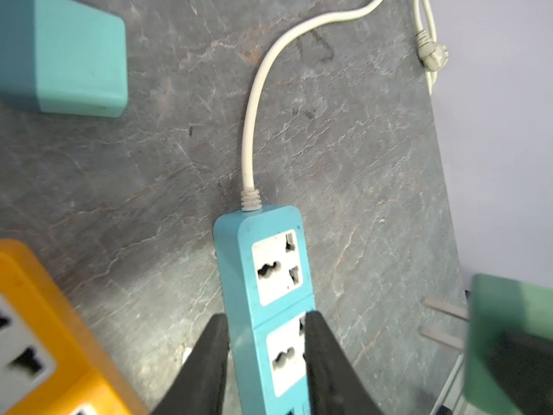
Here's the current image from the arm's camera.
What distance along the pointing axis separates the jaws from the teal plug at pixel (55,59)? Approx. 5.0 centimeters.
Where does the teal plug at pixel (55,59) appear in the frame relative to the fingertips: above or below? In the frame, the teal plug at pixel (55,59) is above the fingertips.
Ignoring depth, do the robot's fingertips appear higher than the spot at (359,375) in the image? Yes.
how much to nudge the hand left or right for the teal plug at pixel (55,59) About 8.0 centimeters left, I think.
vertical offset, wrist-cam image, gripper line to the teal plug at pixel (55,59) 8.3 centimeters up in the tool frame.
